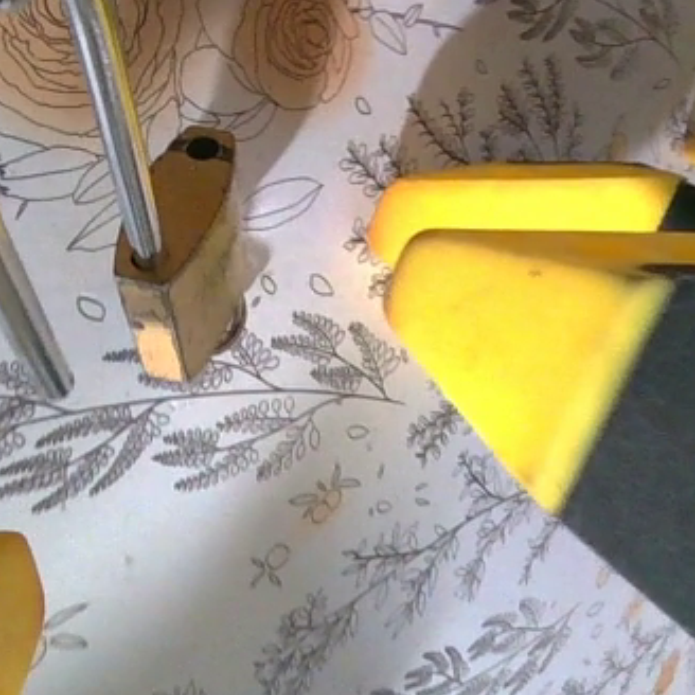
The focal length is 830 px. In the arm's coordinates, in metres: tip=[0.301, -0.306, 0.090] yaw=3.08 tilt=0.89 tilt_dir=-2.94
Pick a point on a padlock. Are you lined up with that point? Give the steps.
Padlock: pixel (183, 304)
Going straight down, the gripper lands at: (124, 404)
Error right in the picture ~ -0.002 m
Error up in the picture ~ 0.024 m
Picture right, in the arm's axes = (cos(yaw), sin(yaw)) = (cos(3.08), sin(3.08)) = (-0.998, 0.062)
Picture up, in the arm's axes = (-sin(yaw), cos(yaw)) = (-0.062, -0.998)
Move = error right * picture right + error up * picture up = -0.002 * (-0.998, 0.062) + 0.024 * (-0.062, -0.998) = (0.001, -0.024) m
Goal = tip + move = (0.301, -0.306) + (0.001, -0.024) = (0.302, -0.330) m
Distance to move = sqrt(0.001**2 + (-0.024)**2) = 0.024 m
Lined up (within 0.02 m)? 0.024 >= 0.02, so no
